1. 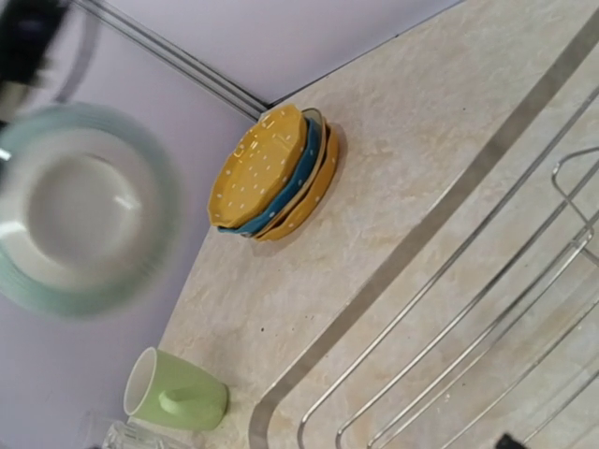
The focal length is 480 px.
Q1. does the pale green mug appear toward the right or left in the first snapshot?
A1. Left

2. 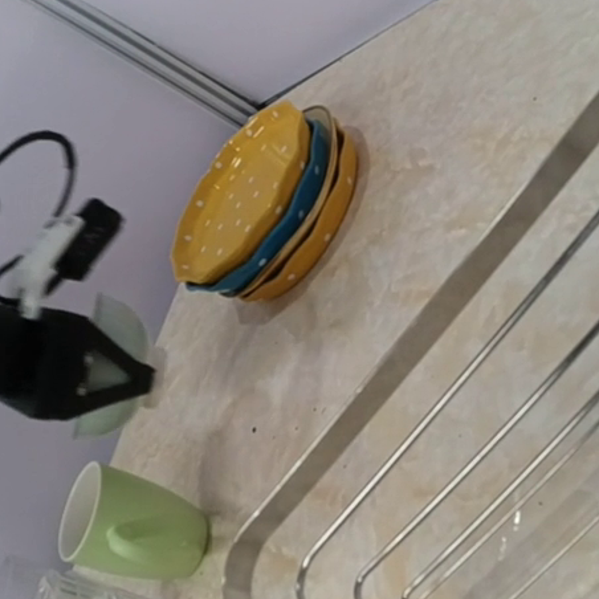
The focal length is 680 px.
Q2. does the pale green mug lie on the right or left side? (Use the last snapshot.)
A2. Left

